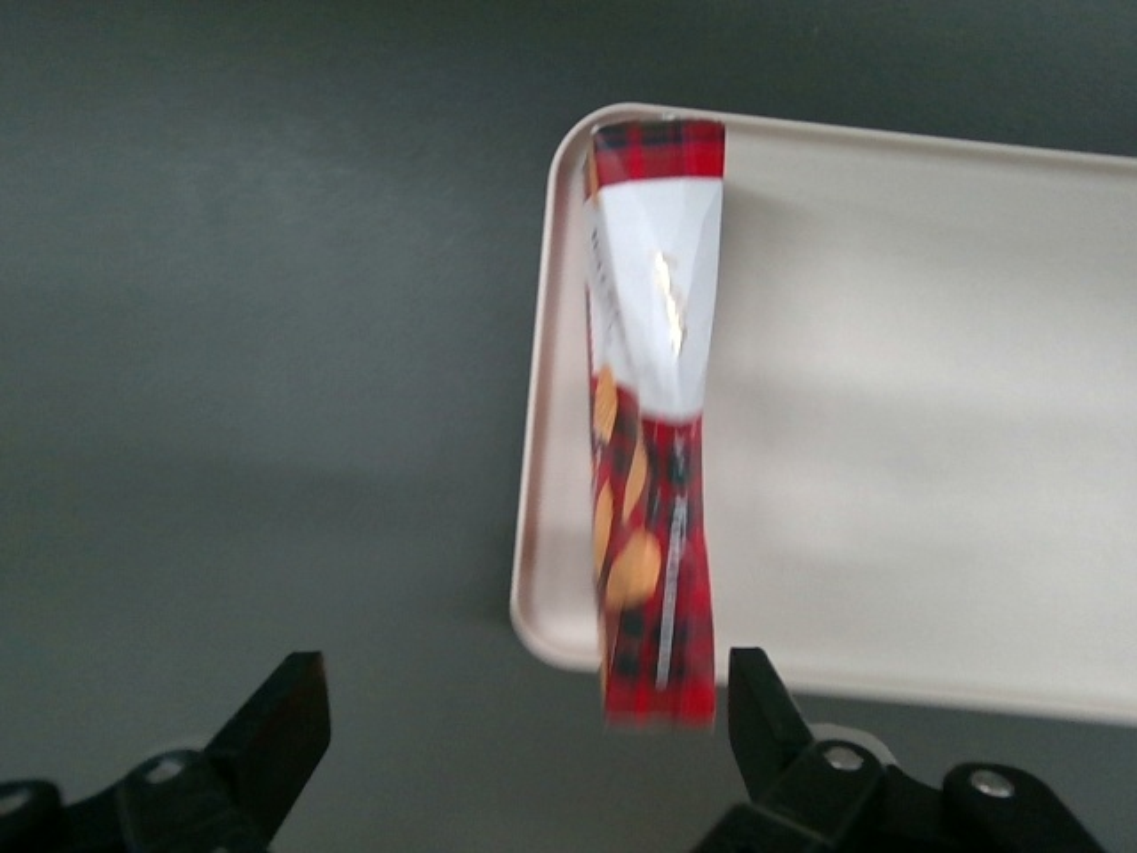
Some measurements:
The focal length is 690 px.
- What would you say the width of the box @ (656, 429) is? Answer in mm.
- approximately 42 mm
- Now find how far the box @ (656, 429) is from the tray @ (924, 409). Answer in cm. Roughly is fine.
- approximately 16 cm
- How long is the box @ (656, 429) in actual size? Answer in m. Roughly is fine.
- approximately 0.21 m
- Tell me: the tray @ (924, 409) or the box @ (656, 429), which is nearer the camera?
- the box
